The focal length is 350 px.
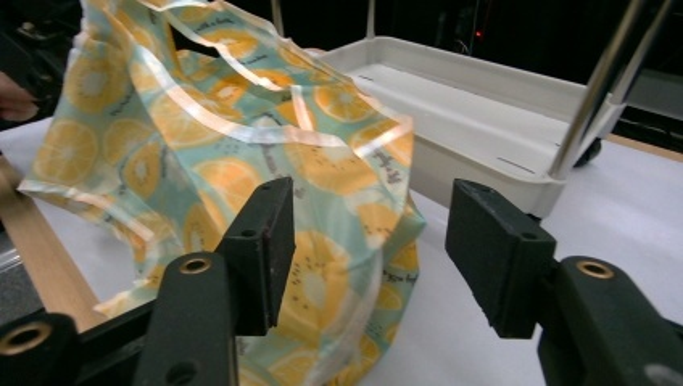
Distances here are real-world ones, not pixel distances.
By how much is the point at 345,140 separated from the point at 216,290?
0.115 meters

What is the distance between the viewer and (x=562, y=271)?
6.9cm

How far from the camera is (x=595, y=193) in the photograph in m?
0.346

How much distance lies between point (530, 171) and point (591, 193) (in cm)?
9.2

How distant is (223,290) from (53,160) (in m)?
0.268

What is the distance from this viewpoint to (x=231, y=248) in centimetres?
7.2

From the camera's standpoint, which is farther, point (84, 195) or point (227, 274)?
point (84, 195)

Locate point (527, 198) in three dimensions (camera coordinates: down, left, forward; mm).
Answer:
(4, -137, 257)

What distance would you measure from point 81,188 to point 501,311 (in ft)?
0.983

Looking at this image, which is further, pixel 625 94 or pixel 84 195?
pixel 625 94

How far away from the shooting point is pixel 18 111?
0.326m

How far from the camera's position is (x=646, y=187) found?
0.352 m

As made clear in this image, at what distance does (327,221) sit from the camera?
0.459 ft

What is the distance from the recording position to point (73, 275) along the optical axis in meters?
0.294

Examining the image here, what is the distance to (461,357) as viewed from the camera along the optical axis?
0.732 ft

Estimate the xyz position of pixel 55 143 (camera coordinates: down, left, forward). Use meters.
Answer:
(-0.035, 0.204, 0.248)

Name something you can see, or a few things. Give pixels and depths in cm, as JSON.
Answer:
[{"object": "bag", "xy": [242, 137], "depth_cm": 17.0}]

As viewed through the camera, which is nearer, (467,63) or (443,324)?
(443,324)
